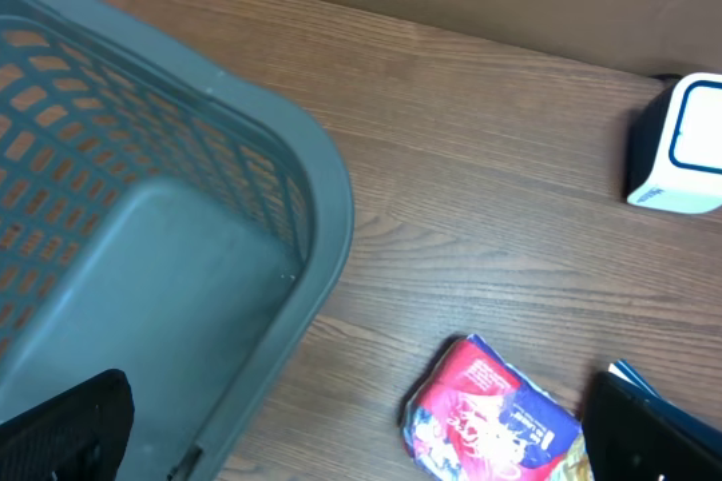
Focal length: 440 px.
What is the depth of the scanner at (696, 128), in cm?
44.3
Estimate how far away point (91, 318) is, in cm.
45.2
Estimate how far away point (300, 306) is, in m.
0.195
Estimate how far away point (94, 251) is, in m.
0.459
